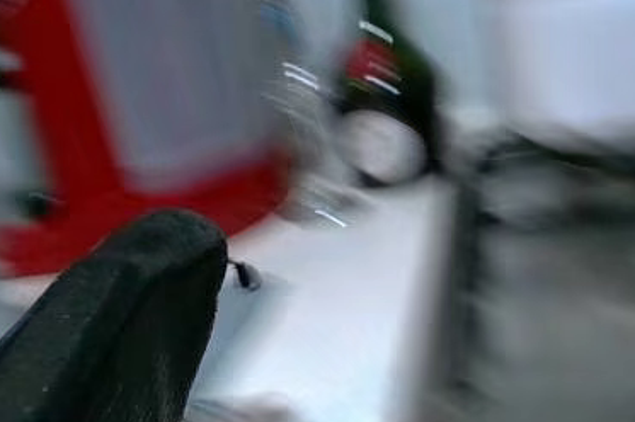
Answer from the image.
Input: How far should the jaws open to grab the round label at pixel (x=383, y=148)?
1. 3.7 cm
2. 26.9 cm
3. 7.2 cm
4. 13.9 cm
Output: 3. 7.2 cm
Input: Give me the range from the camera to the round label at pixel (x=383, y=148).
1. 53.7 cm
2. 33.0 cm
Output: 1. 53.7 cm
